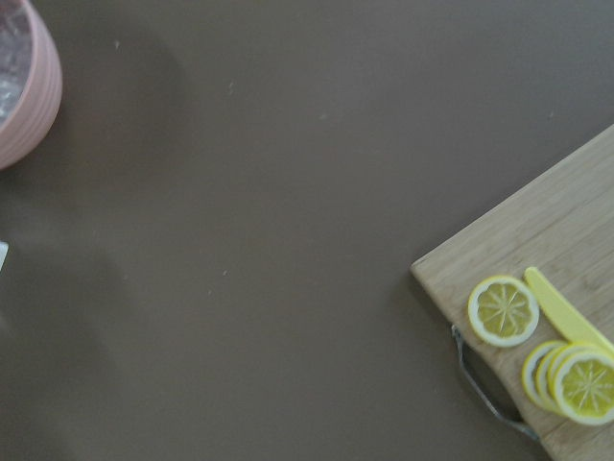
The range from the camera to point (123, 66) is 0.429 metres.
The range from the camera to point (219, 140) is 0.416 metres.
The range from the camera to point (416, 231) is 0.398 metres.
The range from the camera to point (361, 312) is 0.391 metres.
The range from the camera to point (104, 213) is 0.412 metres.
